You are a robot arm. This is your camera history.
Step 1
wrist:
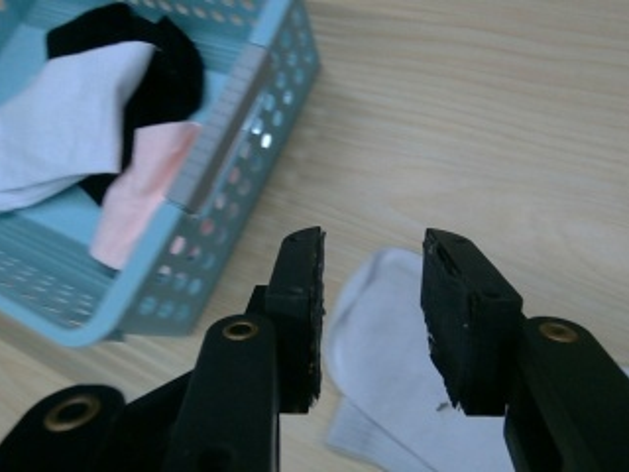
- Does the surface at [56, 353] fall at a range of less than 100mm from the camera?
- No
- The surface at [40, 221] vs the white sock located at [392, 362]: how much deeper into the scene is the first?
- Roughly 80mm
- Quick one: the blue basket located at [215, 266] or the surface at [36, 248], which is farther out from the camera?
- The surface at [36, 248]
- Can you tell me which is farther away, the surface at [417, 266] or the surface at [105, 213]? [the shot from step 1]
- The surface at [105, 213]
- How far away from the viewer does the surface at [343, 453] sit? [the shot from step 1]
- Roughly 206mm
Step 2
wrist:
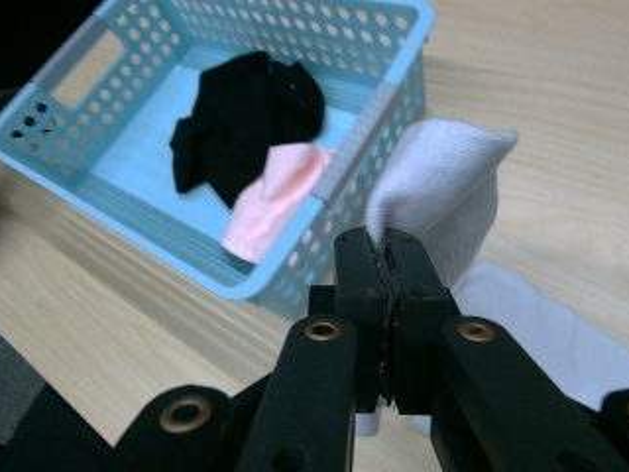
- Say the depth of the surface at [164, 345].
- Roughly 307mm
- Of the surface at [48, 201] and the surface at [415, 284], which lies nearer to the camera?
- The surface at [415, 284]
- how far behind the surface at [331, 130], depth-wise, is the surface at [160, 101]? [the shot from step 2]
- Roughly 87mm
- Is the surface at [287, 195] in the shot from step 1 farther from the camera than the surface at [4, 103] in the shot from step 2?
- No
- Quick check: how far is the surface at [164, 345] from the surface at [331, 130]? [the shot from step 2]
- Roughly 202mm
